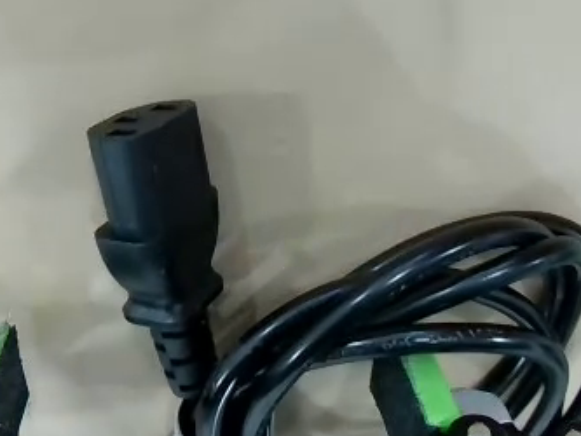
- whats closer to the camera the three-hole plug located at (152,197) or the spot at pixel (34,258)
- The three-hole plug located at (152,197)
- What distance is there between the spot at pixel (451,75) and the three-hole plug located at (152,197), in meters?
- 0.067 metres
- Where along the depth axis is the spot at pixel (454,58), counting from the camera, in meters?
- 0.127 metres
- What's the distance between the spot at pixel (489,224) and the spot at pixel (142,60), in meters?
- 0.077 metres
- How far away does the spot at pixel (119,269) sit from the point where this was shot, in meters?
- 0.117 metres
